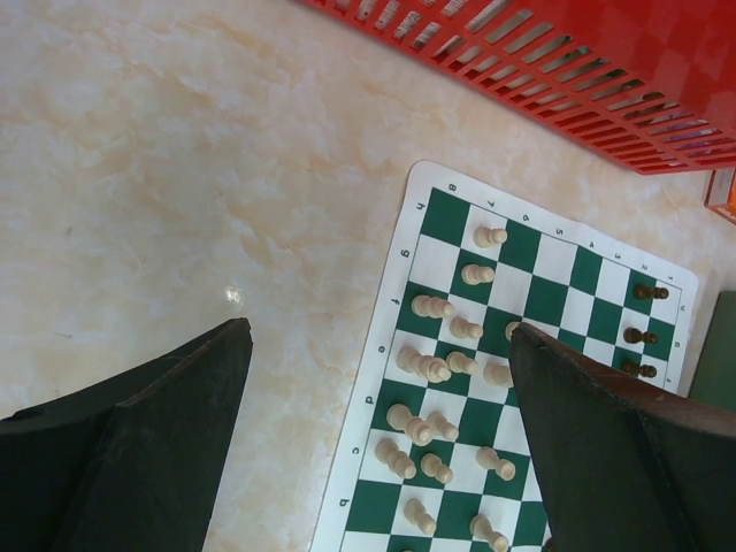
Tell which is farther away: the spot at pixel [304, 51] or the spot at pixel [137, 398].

the spot at pixel [304, 51]

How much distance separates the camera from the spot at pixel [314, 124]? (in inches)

~12.3 inches

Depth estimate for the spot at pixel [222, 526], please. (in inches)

~11.4 inches

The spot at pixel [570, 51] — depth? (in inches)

~10.5 inches

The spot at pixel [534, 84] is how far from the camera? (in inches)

~12.4 inches

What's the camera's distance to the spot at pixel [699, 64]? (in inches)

~9.6 inches

